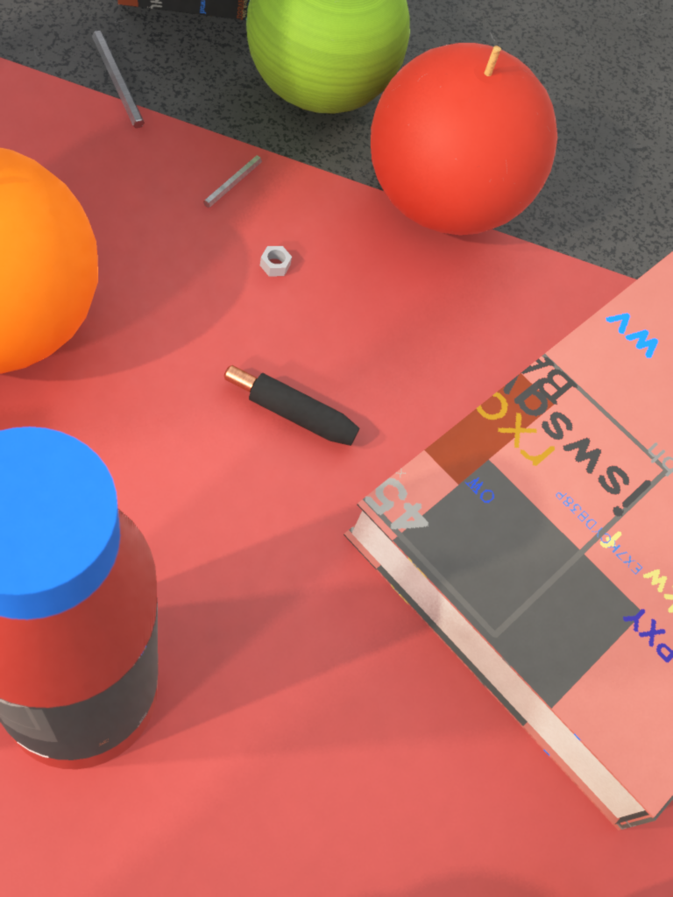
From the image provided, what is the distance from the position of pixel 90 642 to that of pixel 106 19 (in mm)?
304

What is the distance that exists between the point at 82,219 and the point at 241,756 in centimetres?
16.3

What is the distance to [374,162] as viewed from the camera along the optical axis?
13.67 inches

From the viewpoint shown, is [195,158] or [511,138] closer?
[511,138]

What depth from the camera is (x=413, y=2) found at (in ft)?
1.40

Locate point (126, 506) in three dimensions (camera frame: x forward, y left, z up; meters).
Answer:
(0.297, 0.065, -0.018)

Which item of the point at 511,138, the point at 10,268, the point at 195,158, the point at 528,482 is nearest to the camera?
the point at 10,268

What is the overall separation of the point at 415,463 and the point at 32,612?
0.502 ft

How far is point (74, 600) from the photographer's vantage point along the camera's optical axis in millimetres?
163

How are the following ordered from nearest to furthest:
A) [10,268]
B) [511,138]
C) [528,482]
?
[10,268] < [528,482] < [511,138]

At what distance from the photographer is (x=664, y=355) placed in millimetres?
327

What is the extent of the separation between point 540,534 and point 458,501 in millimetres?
26

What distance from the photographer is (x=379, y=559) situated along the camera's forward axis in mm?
299

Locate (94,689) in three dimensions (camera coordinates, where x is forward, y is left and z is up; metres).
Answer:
(0.192, 0.048, -0.048)

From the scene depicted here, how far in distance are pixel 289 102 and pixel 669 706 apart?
10.04 inches

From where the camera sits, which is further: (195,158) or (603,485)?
(195,158)

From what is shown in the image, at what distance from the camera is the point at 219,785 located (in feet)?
0.87

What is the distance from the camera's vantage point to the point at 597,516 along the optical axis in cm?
29.4

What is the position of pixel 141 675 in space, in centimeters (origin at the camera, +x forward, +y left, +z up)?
(21.5, 4.4, -5.1)

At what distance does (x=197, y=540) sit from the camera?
296mm

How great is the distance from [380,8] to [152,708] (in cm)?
25.1

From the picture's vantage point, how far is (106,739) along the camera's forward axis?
237 mm

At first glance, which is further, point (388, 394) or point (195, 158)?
point (195, 158)
